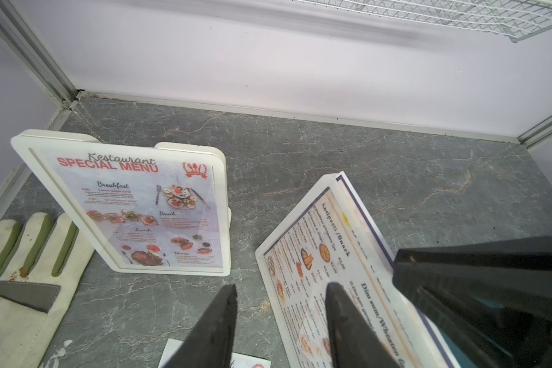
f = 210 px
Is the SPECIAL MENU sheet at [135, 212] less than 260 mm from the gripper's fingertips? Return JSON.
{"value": true}

